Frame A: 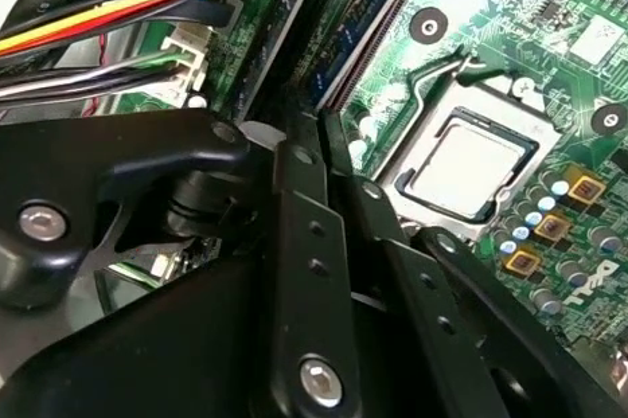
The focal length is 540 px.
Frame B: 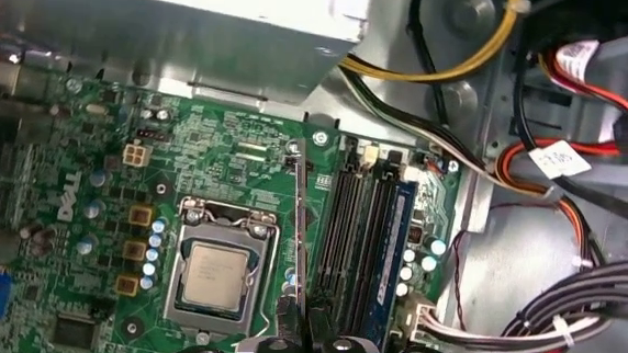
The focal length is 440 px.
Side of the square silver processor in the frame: left.
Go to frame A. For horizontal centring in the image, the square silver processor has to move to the left.
